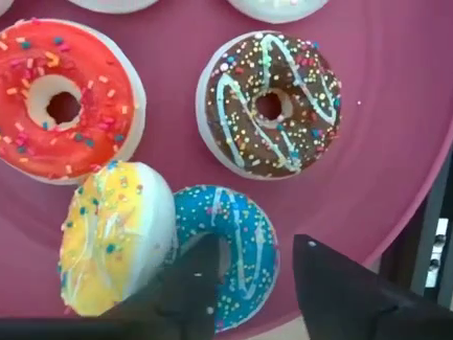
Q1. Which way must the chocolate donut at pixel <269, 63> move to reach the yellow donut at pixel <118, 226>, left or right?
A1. left

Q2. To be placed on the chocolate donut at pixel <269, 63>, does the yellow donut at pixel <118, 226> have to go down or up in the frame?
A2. up

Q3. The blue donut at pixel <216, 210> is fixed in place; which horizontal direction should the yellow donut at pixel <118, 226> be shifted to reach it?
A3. right

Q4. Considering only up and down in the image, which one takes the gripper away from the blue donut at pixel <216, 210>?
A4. down

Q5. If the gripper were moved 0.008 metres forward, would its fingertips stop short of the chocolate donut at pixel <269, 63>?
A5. Yes.

